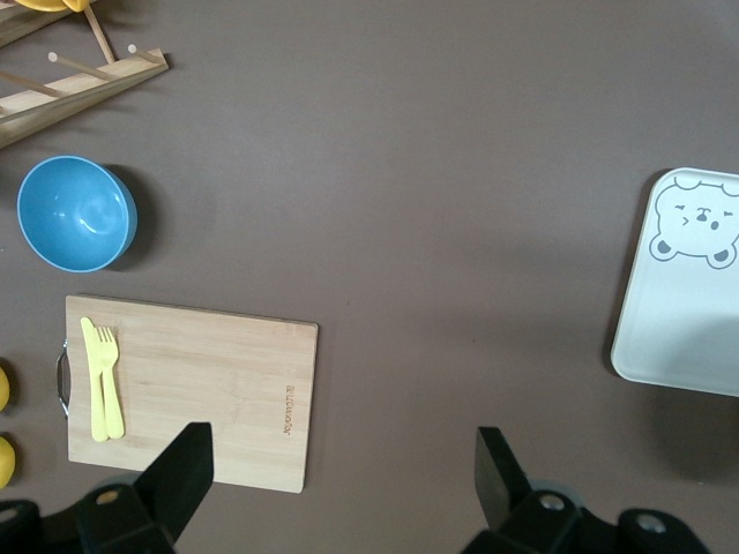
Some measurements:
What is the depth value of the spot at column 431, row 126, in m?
Estimated at 0.532 meters.
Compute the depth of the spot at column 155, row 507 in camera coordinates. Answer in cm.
The depth is 11.3 centimeters.
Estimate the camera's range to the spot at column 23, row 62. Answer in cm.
Around 53.7 centimeters.
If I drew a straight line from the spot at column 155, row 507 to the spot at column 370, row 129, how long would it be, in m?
Around 0.489 meters.
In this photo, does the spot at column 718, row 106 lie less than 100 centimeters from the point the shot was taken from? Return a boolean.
True
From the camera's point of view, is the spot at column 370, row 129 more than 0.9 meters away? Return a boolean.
False
